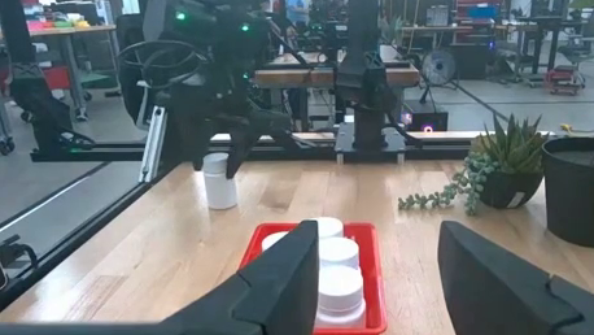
From the camera, how far is point (562, 291), in cm? Digits only.
6
Guess how far point (537, 51) is from the lens. Measure in cm. Digits only.
410
Is point (474, 68) or is point (289, 185) the farther one from the camera?
point (474, 68)
Using depth, how far is point (227, 253) from point (289, 185), in cm? Digits only.
21
Say which is nearer to the lens: point (77, 199) or point (227, 253).
point (227, 253)
